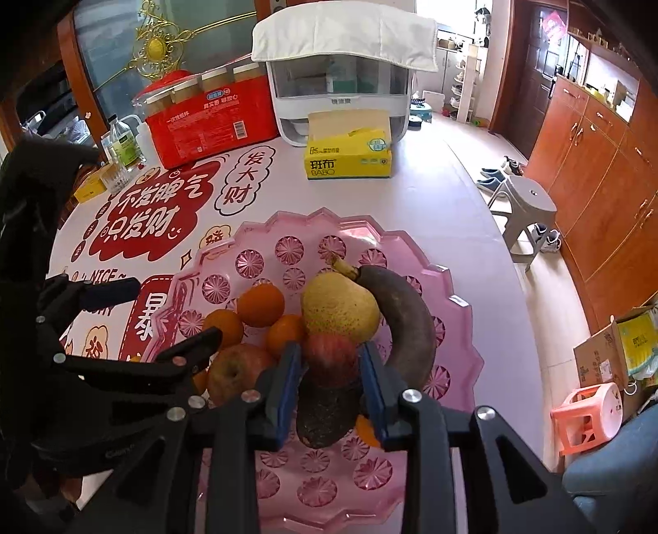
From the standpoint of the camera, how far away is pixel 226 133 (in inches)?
17.21

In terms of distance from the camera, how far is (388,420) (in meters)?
0.07

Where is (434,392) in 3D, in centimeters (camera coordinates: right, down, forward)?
(8.1, 8.5, 16.9)

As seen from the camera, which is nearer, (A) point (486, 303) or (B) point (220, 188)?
(A) point (486, 303)

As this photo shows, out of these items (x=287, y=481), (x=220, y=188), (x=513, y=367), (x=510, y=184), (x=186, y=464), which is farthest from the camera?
(x=510, y=184)

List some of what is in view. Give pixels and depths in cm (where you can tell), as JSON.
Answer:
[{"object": "yellow tissue box", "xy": [350, 154], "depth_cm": 34.0}, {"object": "dark avocado", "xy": [325, 411], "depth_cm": 16.2}, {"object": "red-yellow apple", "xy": [237, 370], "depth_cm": 17.1}, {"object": "red apple", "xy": [331, 355]}, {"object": "white appliance", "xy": [341, 95], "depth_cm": 33.8}, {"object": "blackened banana", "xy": [407, 316], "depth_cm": 17.9}]

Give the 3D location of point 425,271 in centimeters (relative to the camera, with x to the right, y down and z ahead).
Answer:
(8.3, -1.0, 20.7)

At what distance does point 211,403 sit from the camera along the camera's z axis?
0.608ft

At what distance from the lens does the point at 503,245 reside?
29.6 cm

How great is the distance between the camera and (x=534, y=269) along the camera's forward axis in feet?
3.61

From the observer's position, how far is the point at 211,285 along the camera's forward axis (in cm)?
22.9

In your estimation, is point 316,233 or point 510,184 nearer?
point 316,233

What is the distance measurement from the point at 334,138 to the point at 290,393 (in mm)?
379

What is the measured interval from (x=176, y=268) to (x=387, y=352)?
29.7 centimetres

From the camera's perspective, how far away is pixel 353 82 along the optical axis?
0.33m

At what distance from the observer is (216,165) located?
450 millimetres

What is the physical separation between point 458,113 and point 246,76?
2.88 meters

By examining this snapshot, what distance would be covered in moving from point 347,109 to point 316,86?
79mm
